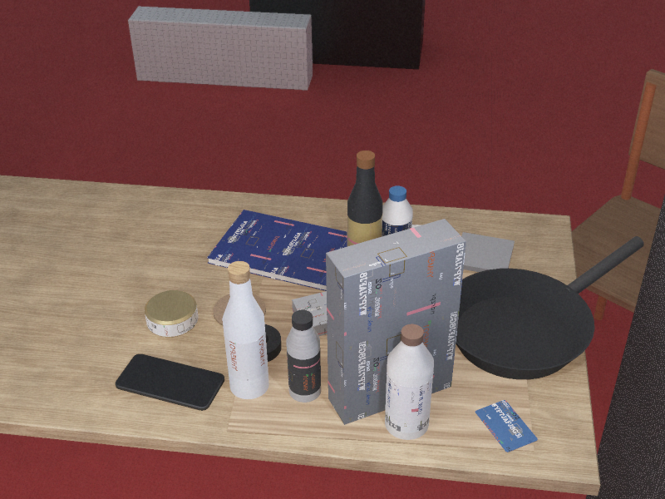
<question>Can you measure the book at <279, 248> to point <216, 318>? (Unit: m)</question>
<answer>around 0.2 metres</answer>
<question>Along the viewing direction, how far away is the phone at <170, 382>? (Unit: m)</question>
<answer>around 1.4 metres</answer>
<question>Need depth of the bottle at <409, 386> from the camera. (Unit: m)</question>
<answer>around 1.2 metres</answer>
<question>How far from the tile at <486, 252> is the bottle at <409, 386>? (Unit: m)</question>
<answer>around 0.5 metres</answer>
<question>Does point <490, 8> lie farther from the camera than the book at <279, 248>?</question>
<answer>yep</answer>
<question>Work out how far the tile at <486, 252> is from the camera's viewpoint. (Unit: m)</question>
<answer>around 1.6 metres</answer>
<question>Guess how far point <555, 303> is from the lens. (Unit: m)</question>
<answer>around 1.5 metres</answer>
<question>What's farther from the viewpoint: point <39, 279> or point <245, 328>?</question>
<answer>point <39, 279></answer>
